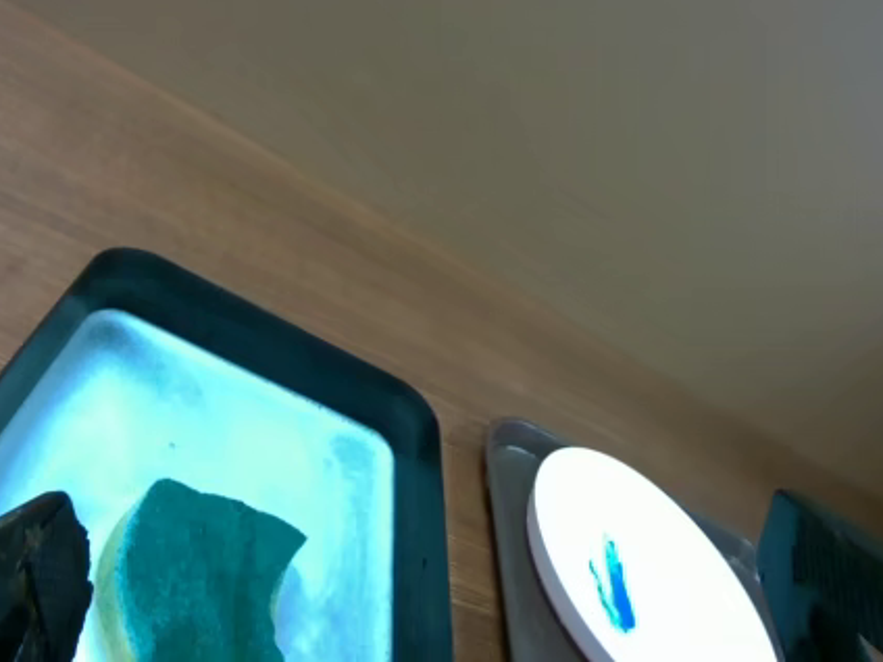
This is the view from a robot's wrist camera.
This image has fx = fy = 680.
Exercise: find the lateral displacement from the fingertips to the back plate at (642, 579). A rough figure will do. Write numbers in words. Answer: Fourteen centimetres right.
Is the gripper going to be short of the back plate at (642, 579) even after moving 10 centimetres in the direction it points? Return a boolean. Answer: True
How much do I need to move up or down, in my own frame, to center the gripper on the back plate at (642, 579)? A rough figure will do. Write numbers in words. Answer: Twenty-eight centimetres down.
